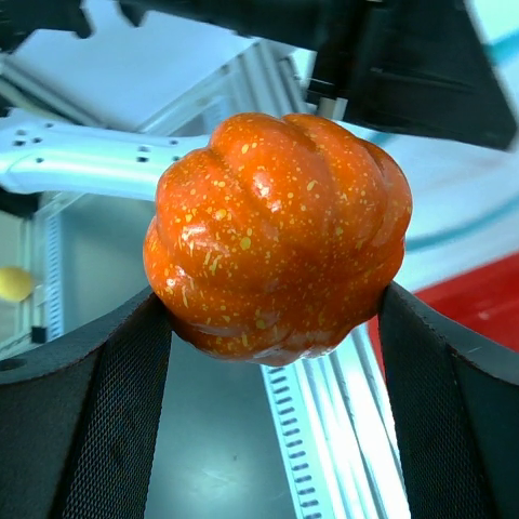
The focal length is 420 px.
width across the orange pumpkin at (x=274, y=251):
76 mm
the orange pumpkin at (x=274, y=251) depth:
104 mm
